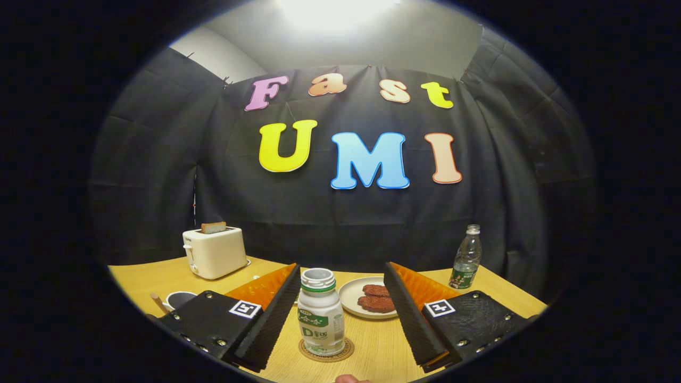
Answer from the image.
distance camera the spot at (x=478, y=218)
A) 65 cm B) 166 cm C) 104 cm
A) 65 cm
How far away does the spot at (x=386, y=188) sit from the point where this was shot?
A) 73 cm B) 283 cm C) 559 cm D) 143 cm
A) 73 cm
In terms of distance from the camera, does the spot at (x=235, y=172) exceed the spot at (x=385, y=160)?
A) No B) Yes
B) Yes
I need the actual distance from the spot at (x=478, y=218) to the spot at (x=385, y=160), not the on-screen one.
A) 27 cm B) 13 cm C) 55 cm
C) 55 cm
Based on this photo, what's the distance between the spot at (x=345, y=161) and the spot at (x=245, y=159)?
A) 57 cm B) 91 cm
A) 57 cm
